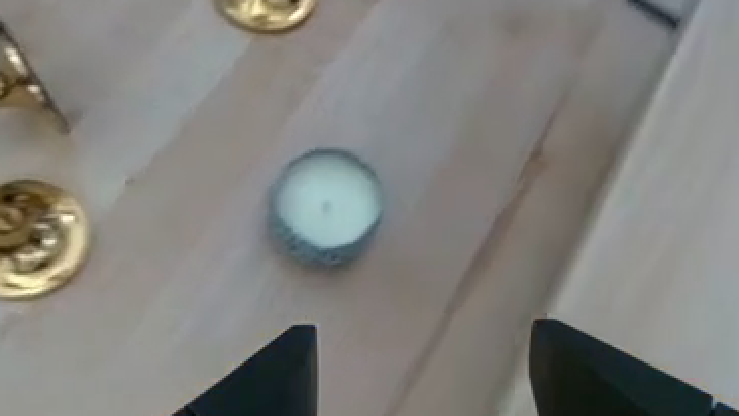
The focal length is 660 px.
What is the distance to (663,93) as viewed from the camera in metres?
0.28

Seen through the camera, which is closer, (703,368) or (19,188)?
(703,368)

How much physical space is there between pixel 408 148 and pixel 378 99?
3.7 cm

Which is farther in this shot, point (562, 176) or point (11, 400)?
point (562, 176)

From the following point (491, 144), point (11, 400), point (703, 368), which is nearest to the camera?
point (703, 368)

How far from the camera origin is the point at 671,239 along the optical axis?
0.25 m

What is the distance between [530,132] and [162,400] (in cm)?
28.0

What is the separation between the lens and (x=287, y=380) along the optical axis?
0.08 meters

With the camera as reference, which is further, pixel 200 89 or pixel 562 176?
pixel 562 176

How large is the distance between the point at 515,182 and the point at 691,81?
0.487 ft

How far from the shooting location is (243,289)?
0.36 metres

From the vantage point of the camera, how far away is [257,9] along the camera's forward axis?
41.6cm

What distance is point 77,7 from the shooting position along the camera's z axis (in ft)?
1.30

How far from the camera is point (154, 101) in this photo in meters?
0.39

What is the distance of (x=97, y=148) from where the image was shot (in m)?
0.37

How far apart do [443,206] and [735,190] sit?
17.1cm

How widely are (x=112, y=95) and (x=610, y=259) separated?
0.29m

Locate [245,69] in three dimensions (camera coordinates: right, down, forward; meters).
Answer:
(-0.077, -0.085, 0.407)

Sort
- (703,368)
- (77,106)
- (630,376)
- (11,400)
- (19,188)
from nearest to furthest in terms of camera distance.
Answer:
(630,376), (703,368), (11,400), (19,188), (77,106)

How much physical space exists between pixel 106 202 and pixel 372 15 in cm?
21.2

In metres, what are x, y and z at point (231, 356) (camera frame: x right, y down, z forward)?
(-0.073, 0.079, 0.343)

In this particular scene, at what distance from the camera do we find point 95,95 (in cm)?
38.0

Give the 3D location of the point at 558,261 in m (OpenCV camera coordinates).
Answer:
(0.117, 0.033, 0.406)
